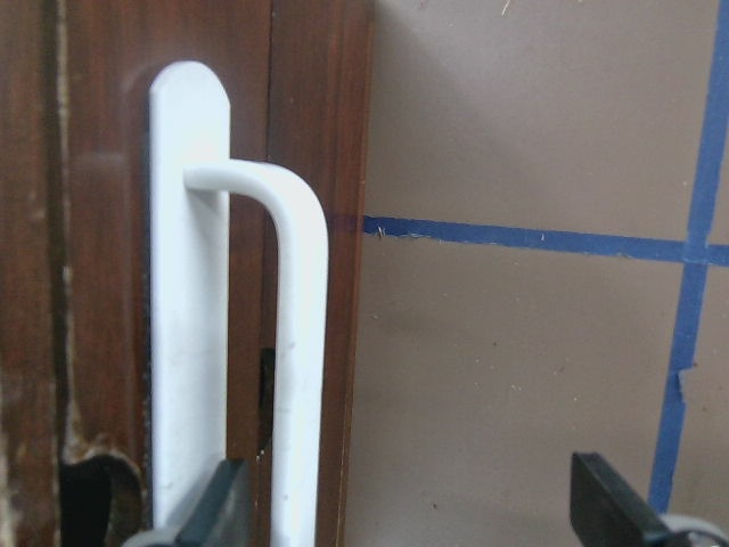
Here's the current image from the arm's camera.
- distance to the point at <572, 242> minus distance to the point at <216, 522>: 5.3 in.
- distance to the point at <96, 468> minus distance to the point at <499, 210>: -5.9 in.
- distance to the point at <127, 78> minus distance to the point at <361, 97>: -5.9 in.
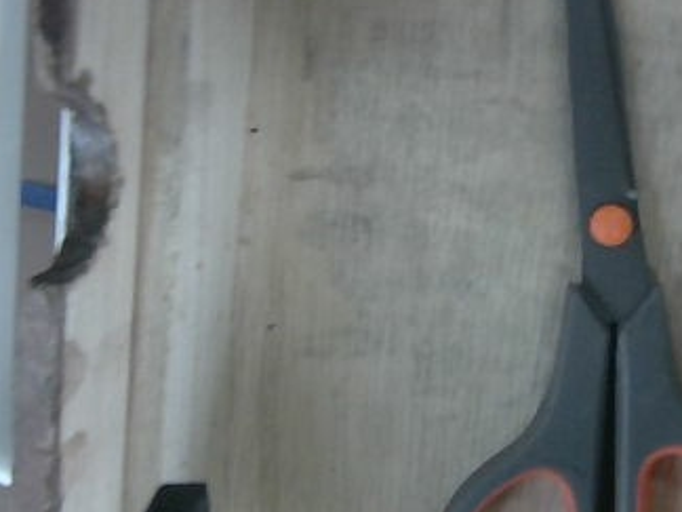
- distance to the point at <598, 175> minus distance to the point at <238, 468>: -1.7 in.
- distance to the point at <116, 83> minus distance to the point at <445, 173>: -1.4 in.
